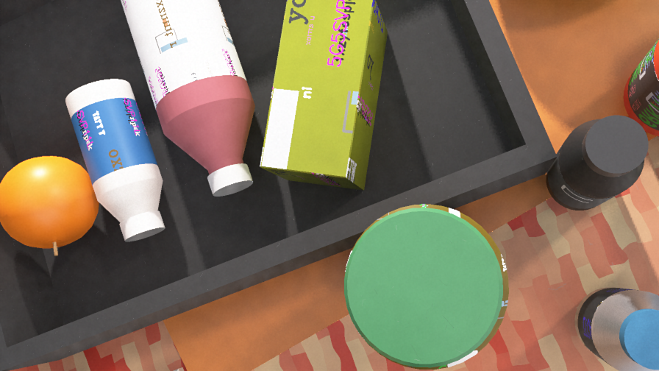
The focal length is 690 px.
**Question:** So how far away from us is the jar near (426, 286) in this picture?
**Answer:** Roughly 0.349 meters

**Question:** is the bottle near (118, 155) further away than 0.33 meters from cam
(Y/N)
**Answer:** Y

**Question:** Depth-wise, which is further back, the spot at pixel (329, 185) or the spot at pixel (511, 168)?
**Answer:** The spot at pixel (329, 185)

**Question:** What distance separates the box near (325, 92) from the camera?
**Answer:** Roughly 0.452 meters

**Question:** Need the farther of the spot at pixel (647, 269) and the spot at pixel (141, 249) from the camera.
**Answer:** The spot at pixel (141, 249)

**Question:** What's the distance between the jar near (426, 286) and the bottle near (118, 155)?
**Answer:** Roughly 0.256 meters

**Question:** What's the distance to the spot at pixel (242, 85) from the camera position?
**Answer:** Roughly 0.493 meters

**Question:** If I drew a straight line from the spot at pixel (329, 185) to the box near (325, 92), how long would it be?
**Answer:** Roughly 0.088 meters

